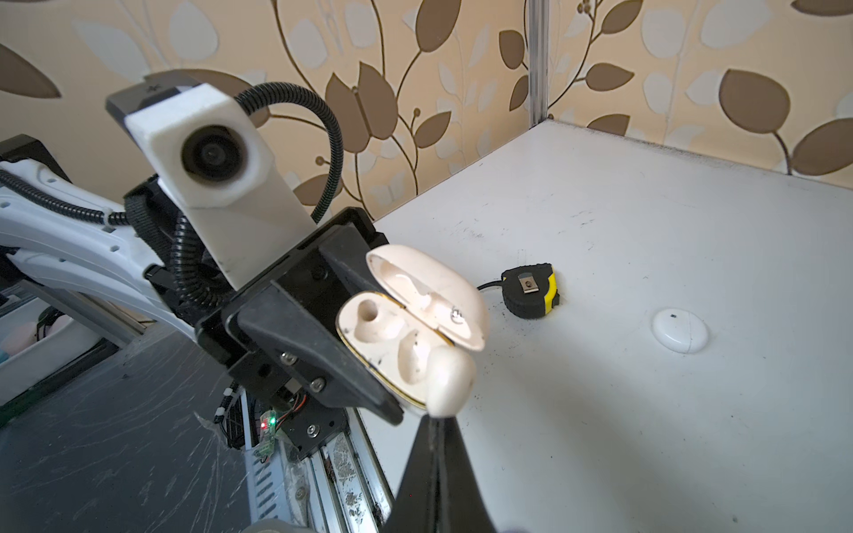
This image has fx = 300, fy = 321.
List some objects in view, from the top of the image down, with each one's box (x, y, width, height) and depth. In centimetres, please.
white oval plastic case: [337, 245, 152, 164]; 11.2 cm
black yellow tape measure: [478, 263, 82, 56]; 38.7 cm

